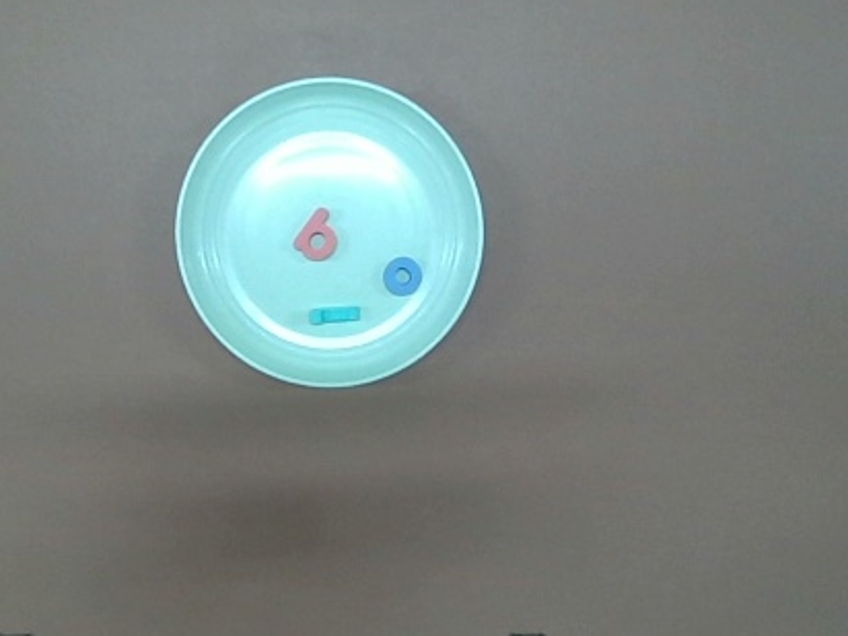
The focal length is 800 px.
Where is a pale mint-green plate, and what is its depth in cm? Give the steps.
Pixel: (340, 305)
Edges: (330, 79), (330, 385)
Apparent size = 385 - 79 = 306 px
True size ≈ 19.6 cm
Depth = focal length × true size / apparent size = 800 × 19.6 / 306 = 51.2 cm
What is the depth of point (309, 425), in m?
0.557
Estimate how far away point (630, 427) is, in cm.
55.6
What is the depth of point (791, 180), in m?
0.530
